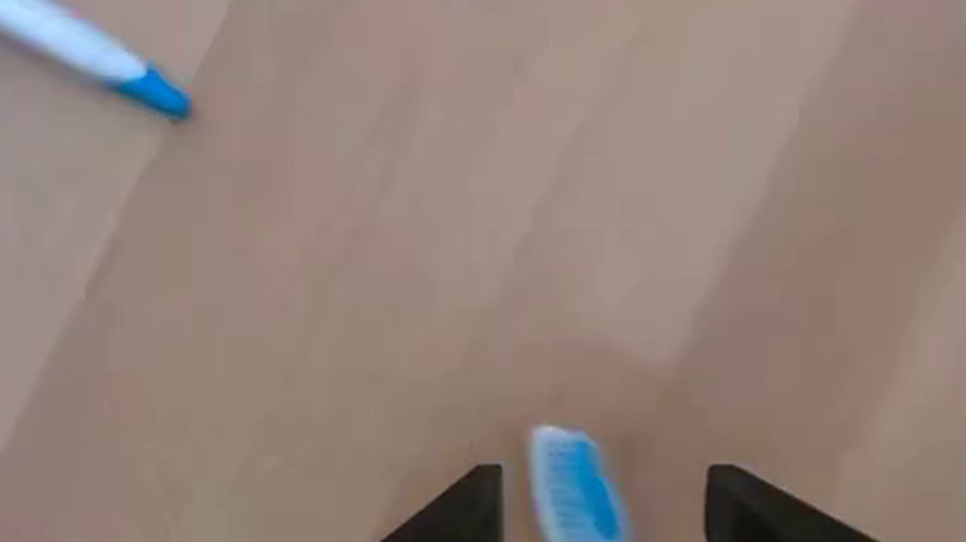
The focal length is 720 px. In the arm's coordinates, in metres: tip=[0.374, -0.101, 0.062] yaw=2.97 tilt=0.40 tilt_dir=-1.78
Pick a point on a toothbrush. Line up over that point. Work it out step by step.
Toothbrush: at (572, 489)
Where the gripper would land: (582, 459)
Error right in the picture ≈ -0.003 m
Error up in the picture ≈ -0.008 m
Picture right, in the arm's axes = (cos(yaw), sin(yaw)) = (cos(2.97), sin(2.97)) = (-0.985, 0.171)
Picture up, in the arm's axes = (-sin(yaw), cos(yaw)) = (-0.171, -0.985)
Move = error right * picture right + error up * picture up = -0.003 * (-0.985, 0.171) + (-0.008) * (-0.171, -0.985) = (0.004, 0.007) m
New position = tip + move = (0.374, -0.101) + (0.004, 0.007) = (0.378, -0.094) m
Length of the move = sqrt(0.004^2 + 0.007^2) = 0.008 m
Lined up to begin with (within 0.02 m)? 0.008 < 0.02, so yes
